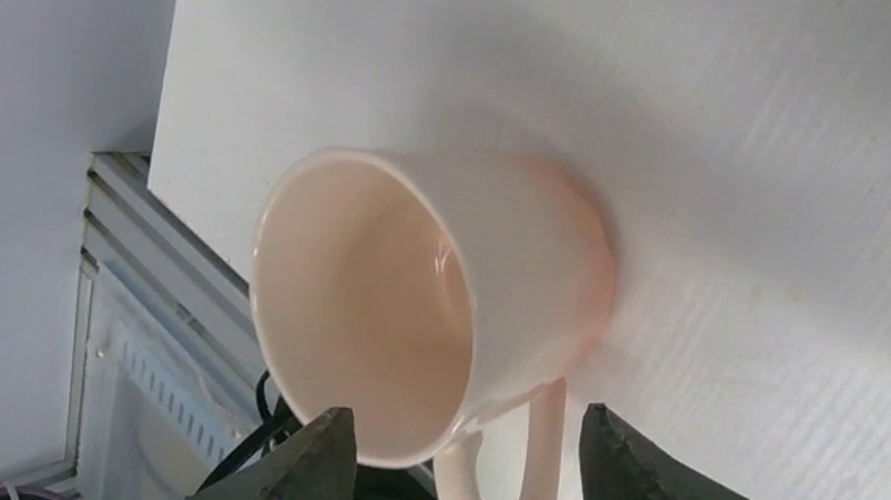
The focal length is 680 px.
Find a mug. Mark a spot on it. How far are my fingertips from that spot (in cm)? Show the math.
Where the fingertips would meet: pixel (469, 420), depth ≈ 14.9 cm
Mug: pixel (436, 286), depth ≈ 26.1 cm
Forward = object depth - fingertip depth = 26.1 - 14.9 = 11.2 cm
Right of the fingertips ≈ -1.3 cm
Down from the fingertips ≈ -3.8 cm
Distance = √(forward² + right² + down²) = √(11.2² + (-1.3)² + (-3.8)²) = 11.9 cm
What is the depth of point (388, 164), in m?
0.17
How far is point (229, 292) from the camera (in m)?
0.37
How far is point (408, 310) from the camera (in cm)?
24.8
